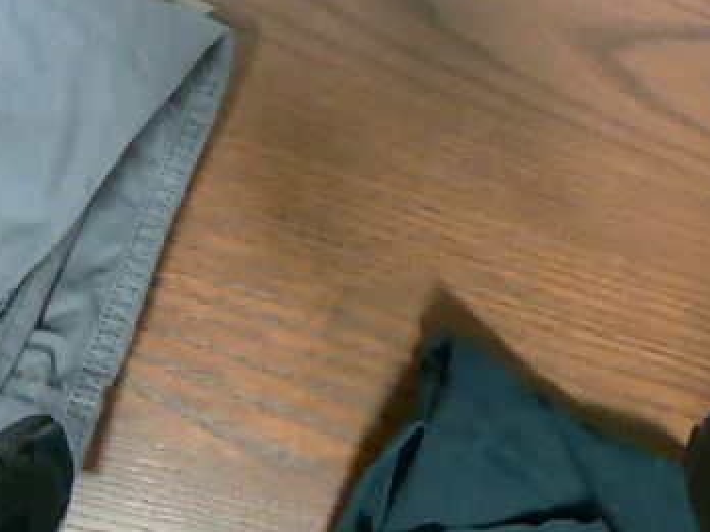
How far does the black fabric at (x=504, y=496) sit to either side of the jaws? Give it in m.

0.057 m to the right

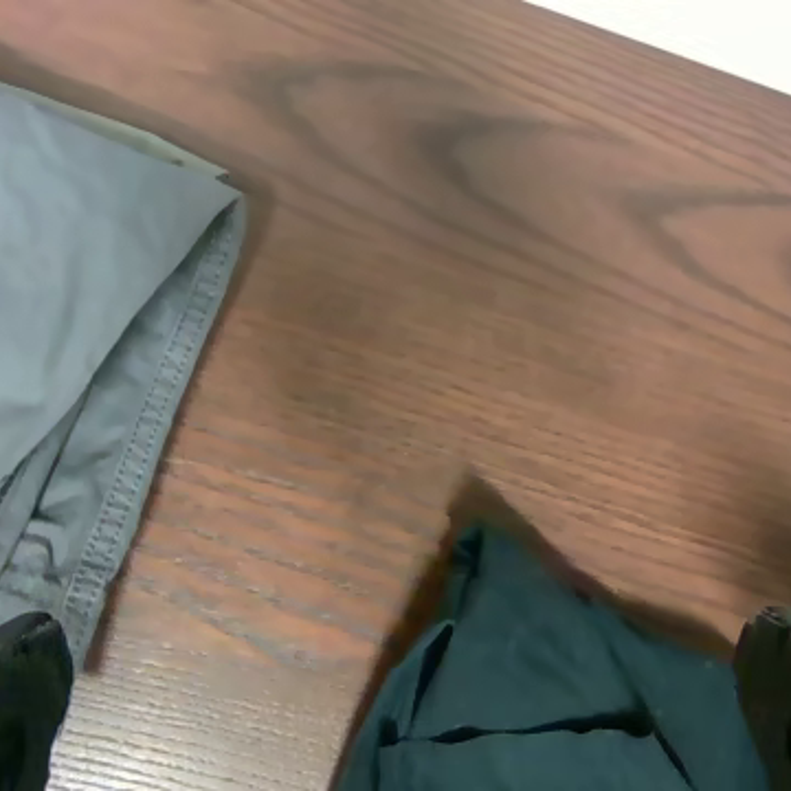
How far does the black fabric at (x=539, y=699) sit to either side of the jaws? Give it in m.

0.057 m to the right

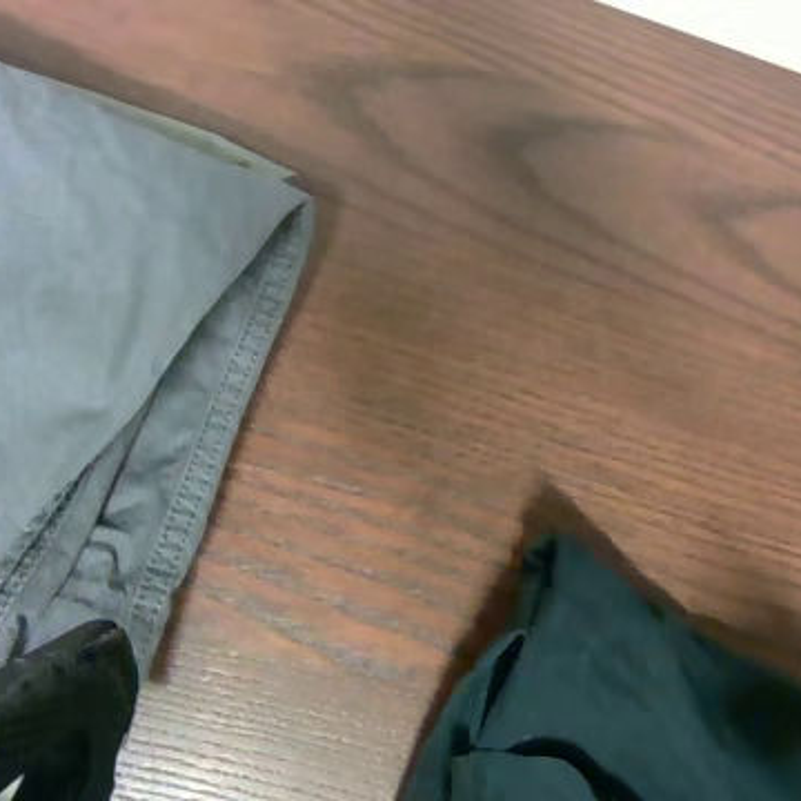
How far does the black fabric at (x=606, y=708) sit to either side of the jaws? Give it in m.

0.055 m to the right

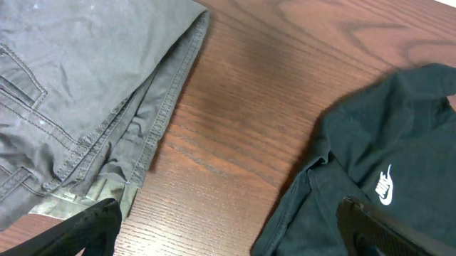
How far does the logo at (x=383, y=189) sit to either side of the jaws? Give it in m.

0.193 m to the right

